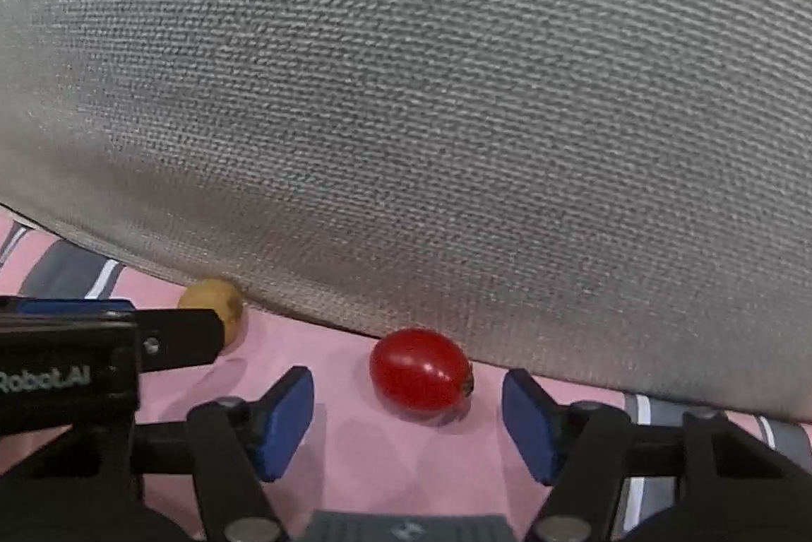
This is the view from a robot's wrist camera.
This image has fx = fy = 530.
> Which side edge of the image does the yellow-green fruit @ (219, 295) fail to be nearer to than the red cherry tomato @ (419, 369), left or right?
right
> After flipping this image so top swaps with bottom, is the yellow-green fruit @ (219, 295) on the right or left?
left
